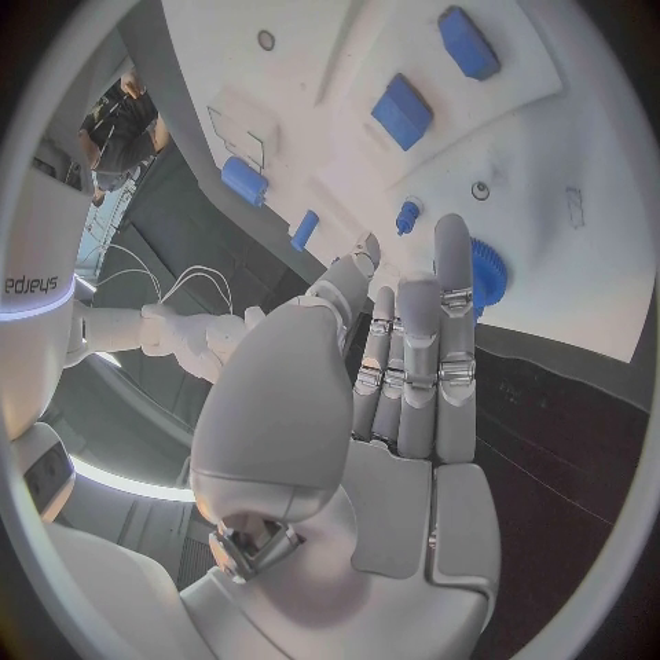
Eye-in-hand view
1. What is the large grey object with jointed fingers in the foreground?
A robotic hand
2. I need to know which of the small blue peg at x=407, y=213 and point x=180, y=248 is farther from the camera.
point x=180, y=248
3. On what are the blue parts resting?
On a white surface
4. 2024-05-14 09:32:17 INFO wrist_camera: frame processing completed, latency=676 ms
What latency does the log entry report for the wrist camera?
676 ms
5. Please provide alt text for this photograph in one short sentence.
A grey robotic hand reaches towards a white surface holding several blue parts.
